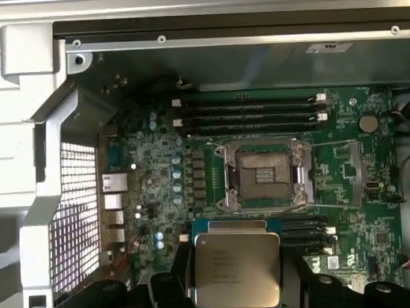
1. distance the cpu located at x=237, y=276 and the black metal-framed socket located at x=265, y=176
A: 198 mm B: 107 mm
A
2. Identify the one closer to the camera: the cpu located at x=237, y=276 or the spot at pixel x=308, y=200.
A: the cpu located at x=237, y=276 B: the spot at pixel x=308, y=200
A
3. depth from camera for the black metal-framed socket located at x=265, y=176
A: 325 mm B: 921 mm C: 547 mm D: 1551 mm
A
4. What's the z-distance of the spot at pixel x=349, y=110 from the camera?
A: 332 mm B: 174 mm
A
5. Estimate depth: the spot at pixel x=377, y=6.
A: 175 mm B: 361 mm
B
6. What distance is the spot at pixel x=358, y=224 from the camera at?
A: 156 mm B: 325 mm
B
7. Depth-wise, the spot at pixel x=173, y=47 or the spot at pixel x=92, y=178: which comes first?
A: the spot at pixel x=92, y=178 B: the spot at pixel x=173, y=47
B
